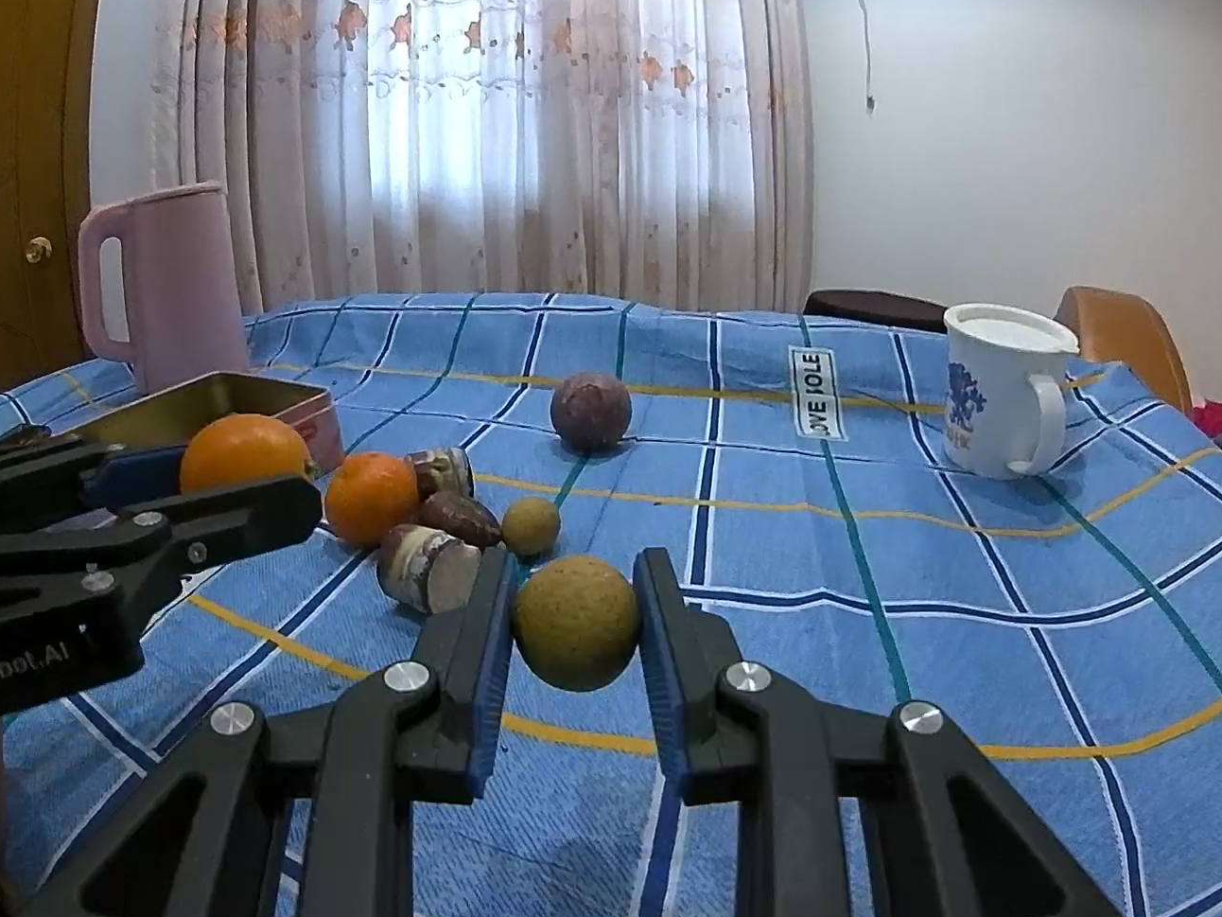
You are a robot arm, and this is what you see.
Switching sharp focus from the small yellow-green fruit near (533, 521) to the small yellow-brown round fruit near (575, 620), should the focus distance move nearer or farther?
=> Nearer
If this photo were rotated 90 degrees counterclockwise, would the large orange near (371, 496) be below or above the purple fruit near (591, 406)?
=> Below
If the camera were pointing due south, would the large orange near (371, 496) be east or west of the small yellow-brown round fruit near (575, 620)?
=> East
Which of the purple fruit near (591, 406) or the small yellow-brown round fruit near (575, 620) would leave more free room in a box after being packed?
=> The small yellow-brown round fruit
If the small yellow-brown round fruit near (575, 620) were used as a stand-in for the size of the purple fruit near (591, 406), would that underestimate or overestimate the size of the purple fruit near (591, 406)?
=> Underestimate
